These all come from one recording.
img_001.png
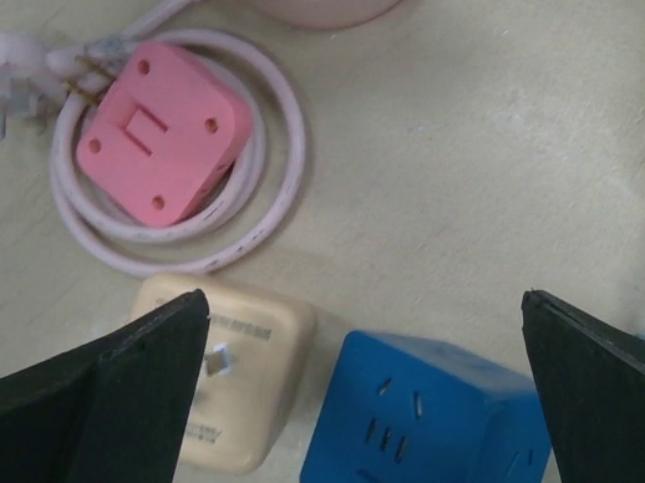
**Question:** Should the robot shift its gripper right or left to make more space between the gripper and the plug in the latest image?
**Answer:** right

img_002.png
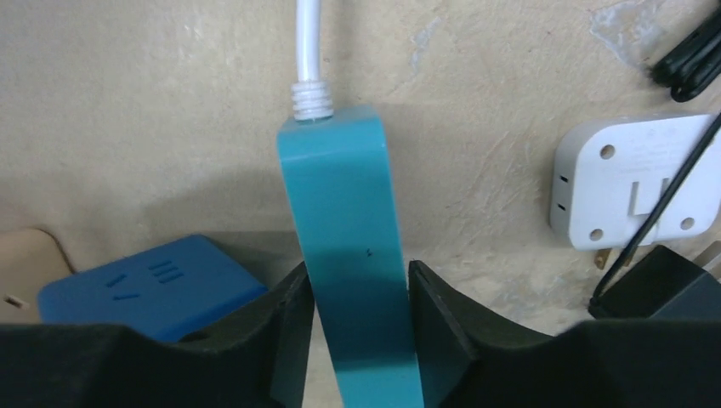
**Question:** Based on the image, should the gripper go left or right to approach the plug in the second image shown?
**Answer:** left

